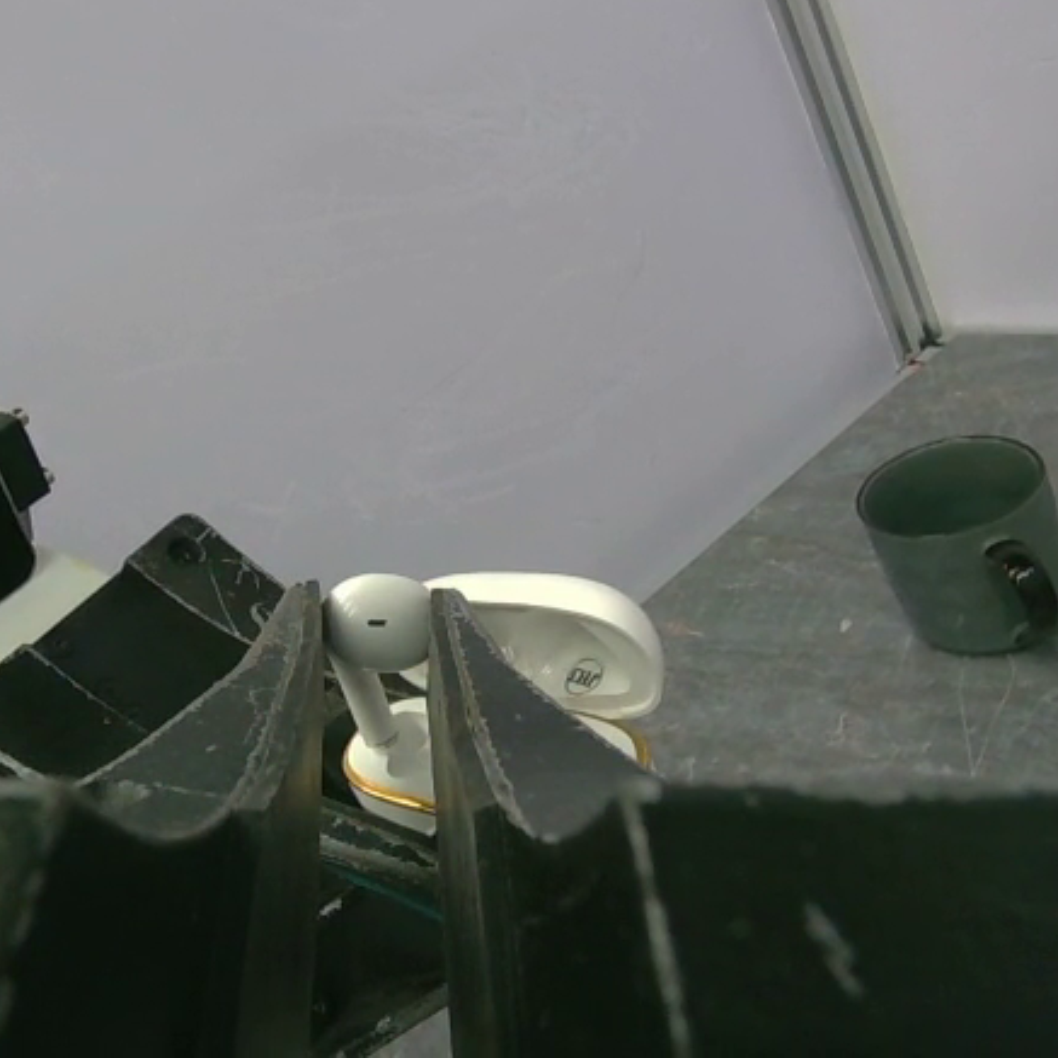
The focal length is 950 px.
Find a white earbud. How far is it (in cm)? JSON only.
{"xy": [376, 611], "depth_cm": 14.2}
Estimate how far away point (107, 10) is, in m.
0.567
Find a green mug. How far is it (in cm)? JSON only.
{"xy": [962, 572], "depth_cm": 47.0}
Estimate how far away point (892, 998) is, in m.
0.029
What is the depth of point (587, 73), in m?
0.698
